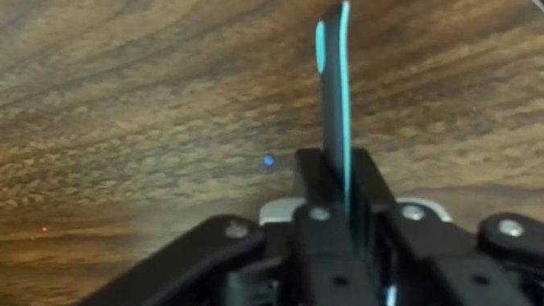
- the point at (99,46) distance from lens: 7 in
- the point at (293,288) camera depth: 5 in
- range the blue fleck near (269,161) to the point at (6,32): 4 in
